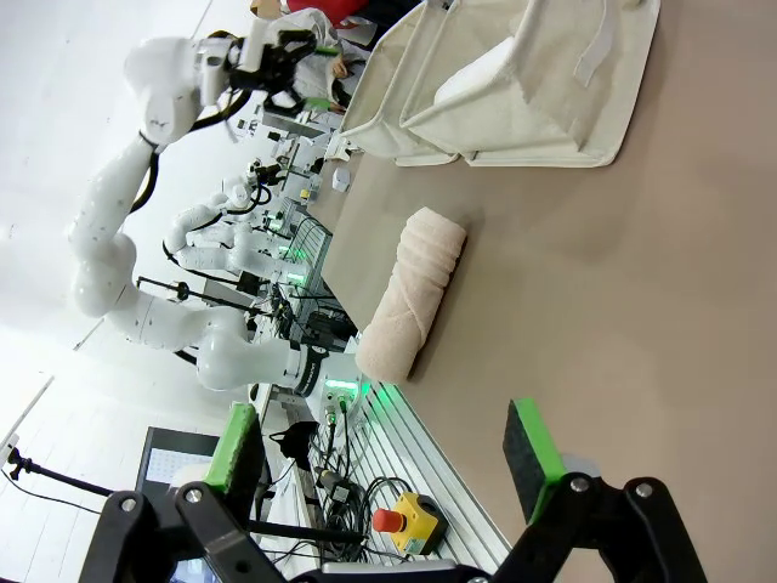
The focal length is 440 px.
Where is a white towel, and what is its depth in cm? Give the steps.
Location: (430, 239)
Opposite edges: (377, 379), (441, 216)
Apparent size = √((441 − 377)² + (379 − 216)²) = 175 px
True size ≈ 21.3 cm
Depth = focal length × true size ÷ apparent size = 440 × 21.3 ÷ 175 = 53.6 cm
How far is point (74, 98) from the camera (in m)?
3.744
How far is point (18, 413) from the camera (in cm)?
248.9
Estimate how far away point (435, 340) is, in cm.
53.7
